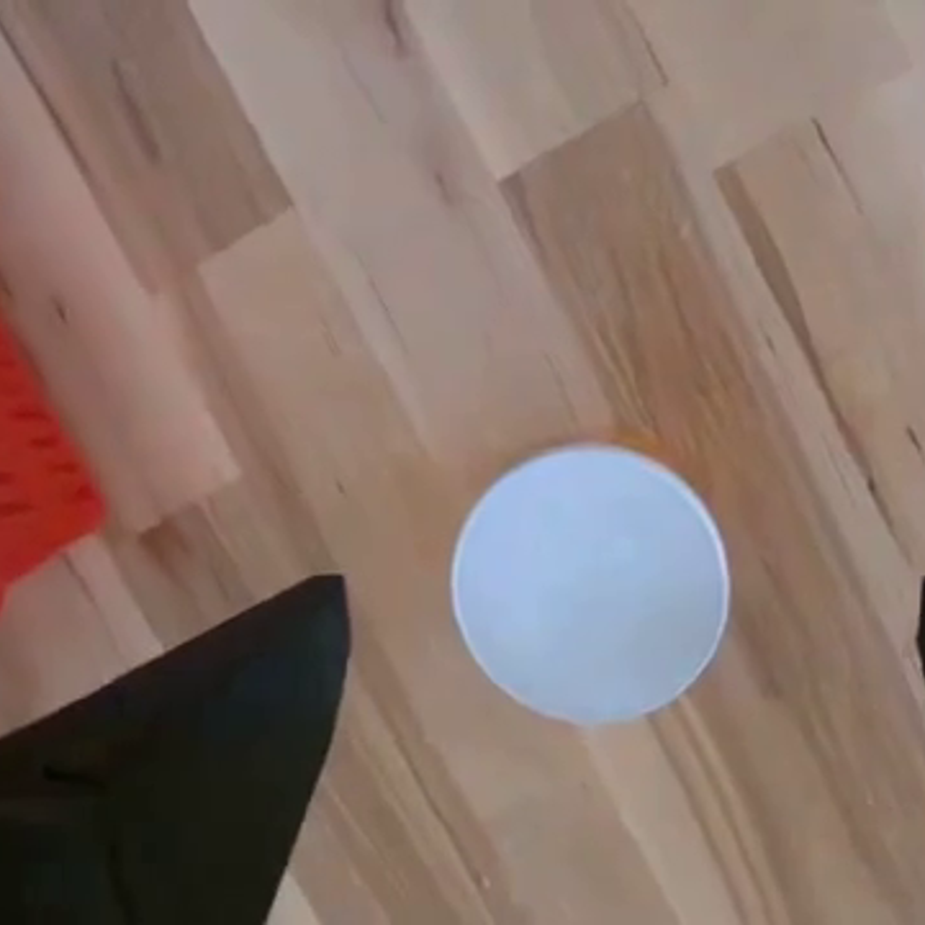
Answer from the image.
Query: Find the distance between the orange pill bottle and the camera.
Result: 5 inches
